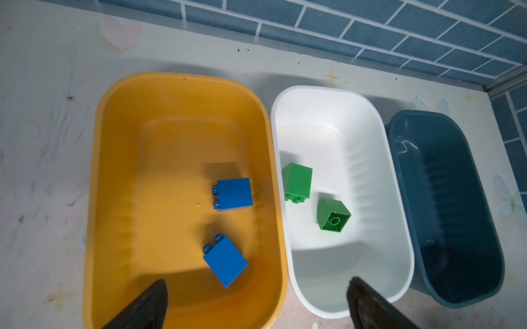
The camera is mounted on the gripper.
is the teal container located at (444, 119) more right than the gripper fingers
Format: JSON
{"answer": true}
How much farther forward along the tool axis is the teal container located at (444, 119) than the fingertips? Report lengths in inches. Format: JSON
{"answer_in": 8.9}
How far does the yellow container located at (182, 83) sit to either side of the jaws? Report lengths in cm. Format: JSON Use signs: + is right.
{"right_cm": -7.7}
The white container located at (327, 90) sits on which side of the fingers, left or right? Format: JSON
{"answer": "right"}
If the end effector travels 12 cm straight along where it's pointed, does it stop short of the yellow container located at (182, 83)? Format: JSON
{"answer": true}
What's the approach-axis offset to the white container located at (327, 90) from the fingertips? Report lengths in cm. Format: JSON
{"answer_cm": 19.8}
